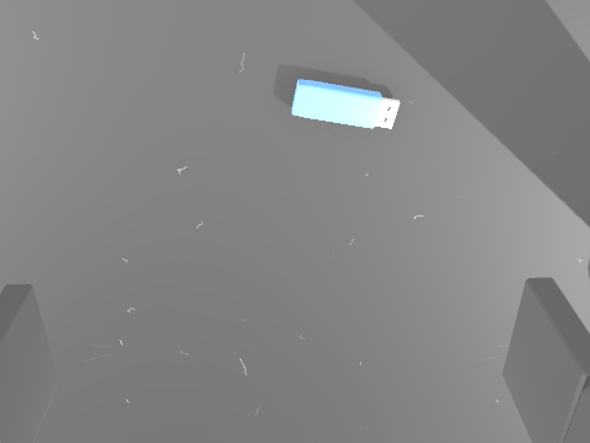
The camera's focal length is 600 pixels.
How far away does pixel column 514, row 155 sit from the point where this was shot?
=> Pixel column 514, row 155 sits 0.308 m from the camera.
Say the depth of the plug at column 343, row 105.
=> The plug at column 343, row 105 is at a depth of 0.280 m.
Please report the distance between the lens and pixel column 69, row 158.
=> The distance between the lens and pixel column 69, row 158 is 0.304 m.
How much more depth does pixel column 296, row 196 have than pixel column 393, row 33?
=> Relative to the camera, pixel column 296, row 196 is deeper than pixel column 393, row 33 by 0.052 m.
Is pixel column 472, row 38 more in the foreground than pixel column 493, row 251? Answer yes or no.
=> yes
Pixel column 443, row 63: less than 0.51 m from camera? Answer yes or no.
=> yes
